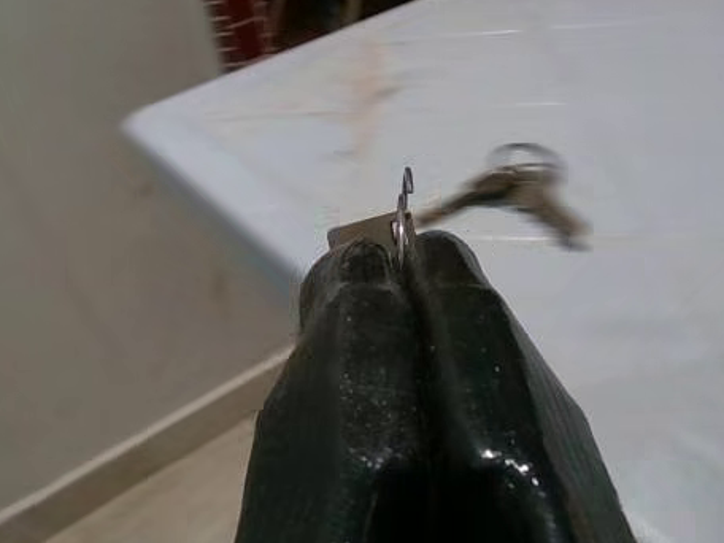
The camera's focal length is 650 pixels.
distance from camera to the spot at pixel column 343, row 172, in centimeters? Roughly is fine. Depth: 31 cm.
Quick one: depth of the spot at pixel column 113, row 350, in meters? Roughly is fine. About 0.91 m from the camera.
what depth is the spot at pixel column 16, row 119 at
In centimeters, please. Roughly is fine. Estimated at 77 cm.
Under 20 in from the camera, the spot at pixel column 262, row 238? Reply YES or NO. YES
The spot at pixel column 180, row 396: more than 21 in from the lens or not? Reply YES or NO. YES
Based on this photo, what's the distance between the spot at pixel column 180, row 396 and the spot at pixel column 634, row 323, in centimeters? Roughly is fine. 90 cm or so.
